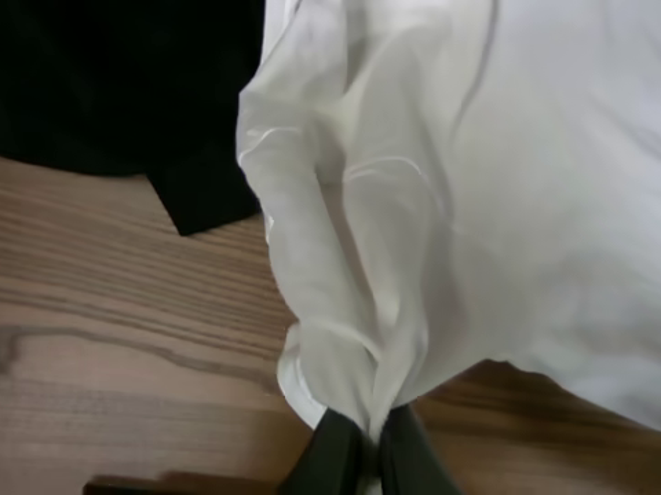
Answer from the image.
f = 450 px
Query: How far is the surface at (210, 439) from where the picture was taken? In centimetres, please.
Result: about 37.8 centimetres
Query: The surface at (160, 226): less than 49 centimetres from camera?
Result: yes
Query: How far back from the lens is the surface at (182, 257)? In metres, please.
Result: about 0.358 metres
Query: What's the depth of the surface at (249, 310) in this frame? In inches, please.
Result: about 14.3 inches
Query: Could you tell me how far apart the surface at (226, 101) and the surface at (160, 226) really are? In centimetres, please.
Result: about 11.7 centimetres
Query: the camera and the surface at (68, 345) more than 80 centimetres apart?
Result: no
